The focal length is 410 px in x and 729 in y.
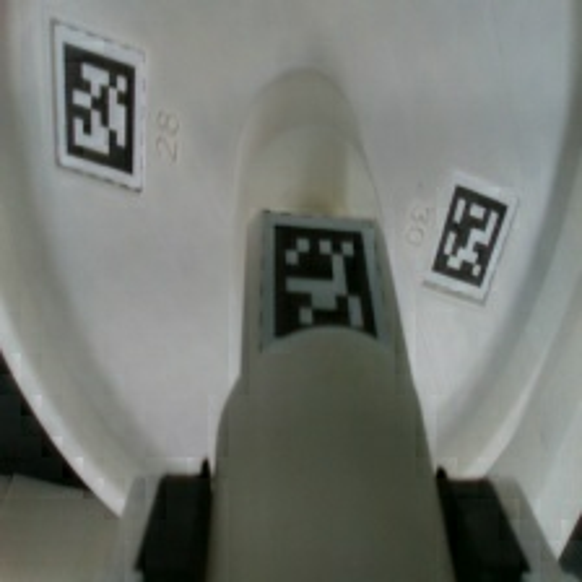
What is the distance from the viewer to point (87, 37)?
119 millimetres

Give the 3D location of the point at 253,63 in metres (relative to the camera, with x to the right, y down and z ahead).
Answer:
(-0.013, -0.038, 0.124)

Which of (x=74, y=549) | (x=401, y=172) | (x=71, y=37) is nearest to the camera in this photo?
(x=71, y=37)

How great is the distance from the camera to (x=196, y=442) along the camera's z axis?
0.170m

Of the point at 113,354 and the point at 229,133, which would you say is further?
the point at 113,354

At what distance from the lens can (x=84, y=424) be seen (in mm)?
154

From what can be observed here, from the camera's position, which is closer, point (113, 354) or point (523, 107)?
point (523, 107)

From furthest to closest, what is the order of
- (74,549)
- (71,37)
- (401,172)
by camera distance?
(74,549)
(401,172)
(71,37)

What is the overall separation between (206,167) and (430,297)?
0.086m

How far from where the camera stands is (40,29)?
0.117 metres

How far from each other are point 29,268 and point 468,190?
0.485ft

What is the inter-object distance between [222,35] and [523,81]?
95 millimetres

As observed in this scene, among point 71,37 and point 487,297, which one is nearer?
point 71,37

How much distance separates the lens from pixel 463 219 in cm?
14.5

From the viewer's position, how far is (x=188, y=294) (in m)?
0.147

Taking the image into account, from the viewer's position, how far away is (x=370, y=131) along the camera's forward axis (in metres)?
0.133

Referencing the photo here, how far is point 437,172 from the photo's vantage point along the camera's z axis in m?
0.139

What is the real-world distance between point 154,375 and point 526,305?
0.463 feet

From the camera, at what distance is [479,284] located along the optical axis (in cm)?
15.4

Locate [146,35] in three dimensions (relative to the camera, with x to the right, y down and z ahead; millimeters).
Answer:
(-43, -41, 119)

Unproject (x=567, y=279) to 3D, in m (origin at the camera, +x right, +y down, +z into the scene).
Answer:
(0.096, -0.001, 0.145)

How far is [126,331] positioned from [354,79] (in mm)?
95

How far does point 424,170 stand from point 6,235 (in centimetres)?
13.5
